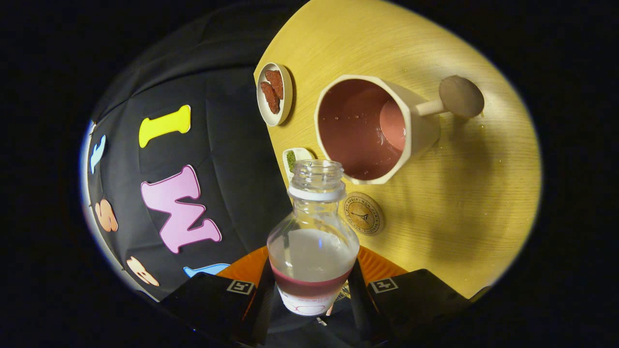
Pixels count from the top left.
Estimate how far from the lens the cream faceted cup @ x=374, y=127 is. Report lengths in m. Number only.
0.157
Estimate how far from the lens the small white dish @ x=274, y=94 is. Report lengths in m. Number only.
0.339
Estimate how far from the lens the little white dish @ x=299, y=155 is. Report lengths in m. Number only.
0.350
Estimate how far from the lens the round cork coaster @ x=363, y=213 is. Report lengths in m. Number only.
0.255
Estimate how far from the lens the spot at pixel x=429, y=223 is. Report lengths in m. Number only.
0.160
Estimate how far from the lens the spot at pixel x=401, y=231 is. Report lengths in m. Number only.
0.204
